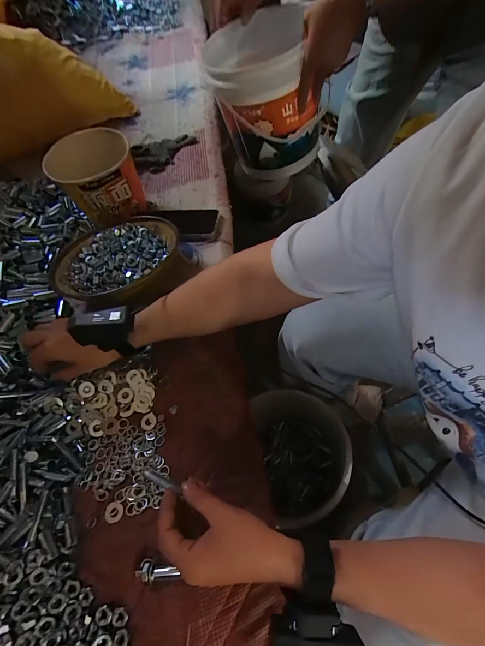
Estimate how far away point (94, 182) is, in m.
0.51
